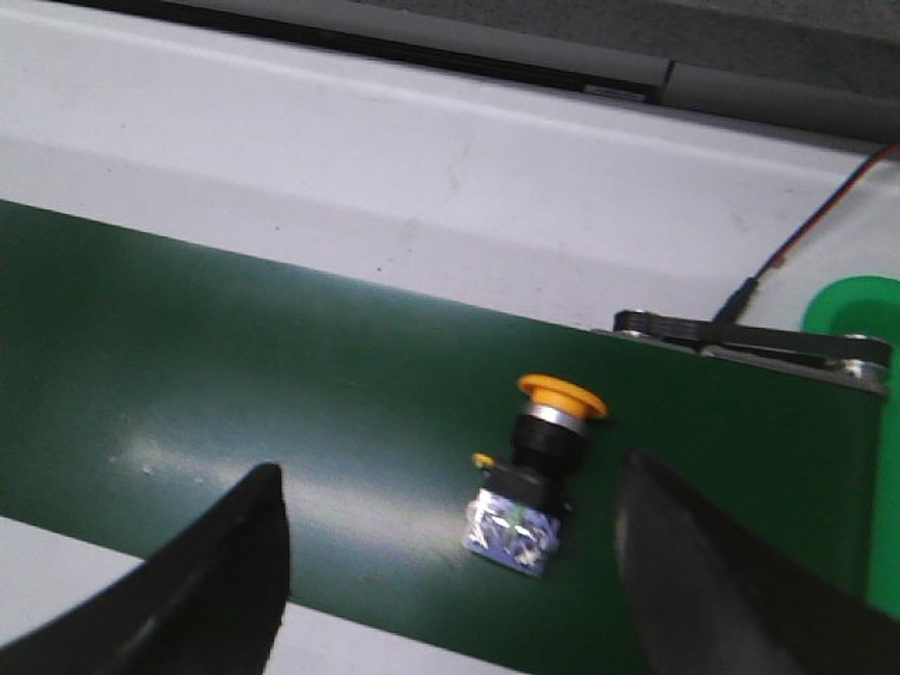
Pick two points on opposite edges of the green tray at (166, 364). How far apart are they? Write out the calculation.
True size ≈ 14.2 cm
Edges: (381, 628), (452, 302)
Size in pixels = sqrt((452 - 381)^2 + (628 - 302)^2) = 334 px
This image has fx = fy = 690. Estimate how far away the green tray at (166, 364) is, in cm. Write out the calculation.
Depth = focal length * true size / size in pixels = 690 * 14.2 / 334 = 29.3 cm
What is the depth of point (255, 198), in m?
0.44
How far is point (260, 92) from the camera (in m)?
0.47
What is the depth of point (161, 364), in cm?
32.3
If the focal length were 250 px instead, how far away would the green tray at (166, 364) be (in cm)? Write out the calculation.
Depth = focal length * true size / size in pixels = 250 * 14.2 / 334 = 10.6 cm
